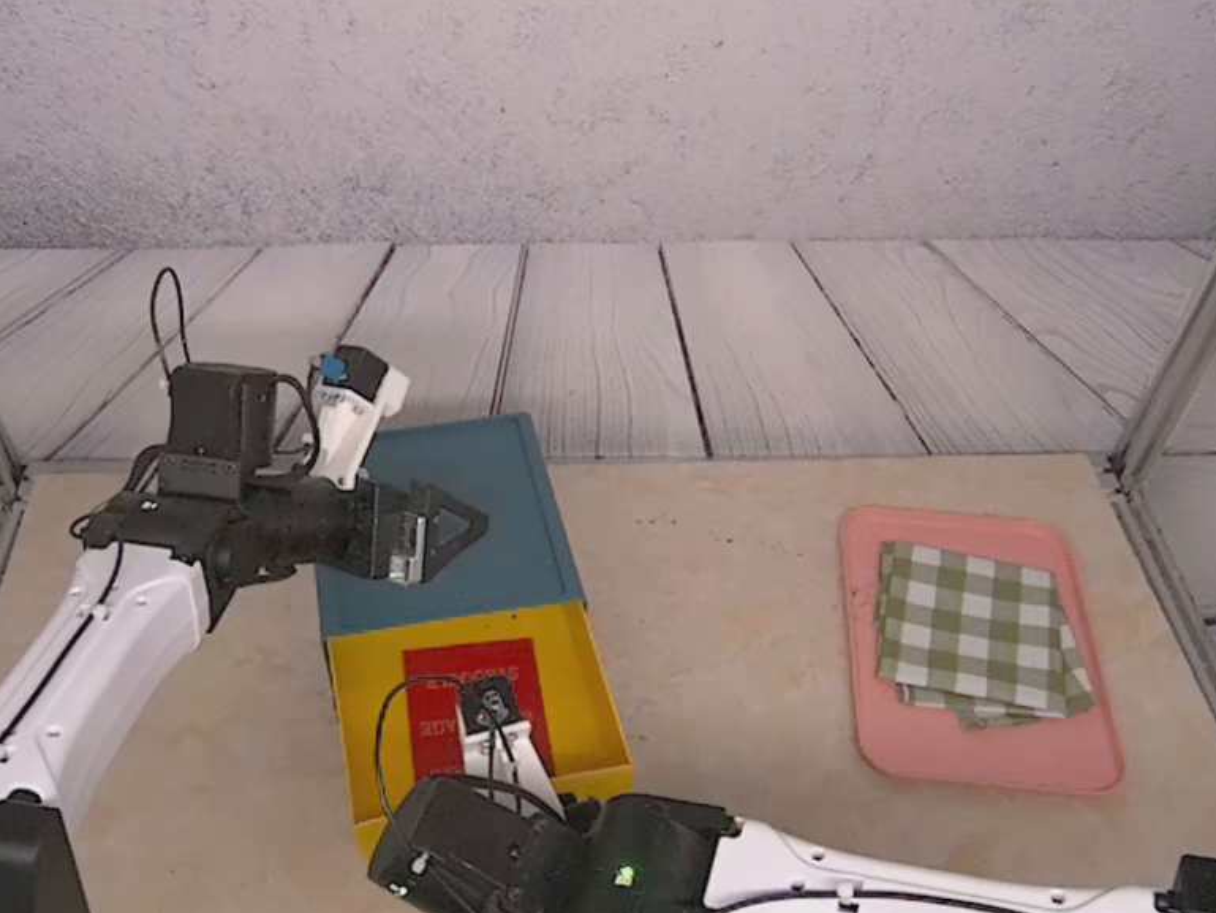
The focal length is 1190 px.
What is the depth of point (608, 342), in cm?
116.6
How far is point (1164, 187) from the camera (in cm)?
103.6
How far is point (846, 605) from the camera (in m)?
1.107
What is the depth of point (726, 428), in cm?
124.6
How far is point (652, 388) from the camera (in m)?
1.206
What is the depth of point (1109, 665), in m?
1.070
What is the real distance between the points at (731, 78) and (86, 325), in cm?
63.2
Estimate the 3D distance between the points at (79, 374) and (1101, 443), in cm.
105.3
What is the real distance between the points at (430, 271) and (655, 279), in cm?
20.8
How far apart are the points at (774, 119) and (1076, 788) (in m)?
0.610
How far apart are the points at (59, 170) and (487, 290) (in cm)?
38.8
